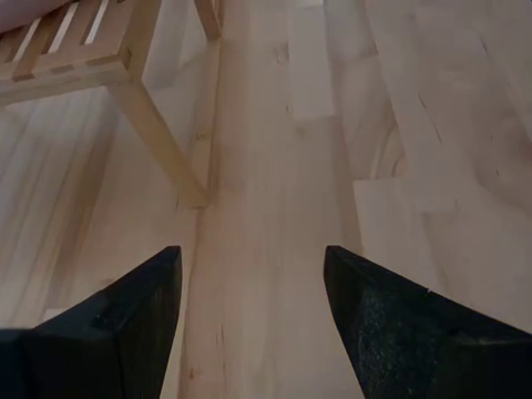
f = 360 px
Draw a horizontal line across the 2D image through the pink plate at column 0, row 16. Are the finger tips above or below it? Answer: In the 2D image, the finger tips are below the pink plate at column 0, row 16.
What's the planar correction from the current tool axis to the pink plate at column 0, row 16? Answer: Needs 14.8 cm left and 8.9 cm up to point at the pink plate at column 0, row 16.
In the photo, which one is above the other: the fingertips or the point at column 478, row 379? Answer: In the photo, the fingertips are above the point at column 478, row 379.
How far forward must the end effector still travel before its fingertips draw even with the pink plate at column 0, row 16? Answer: It's 14.5 cm.
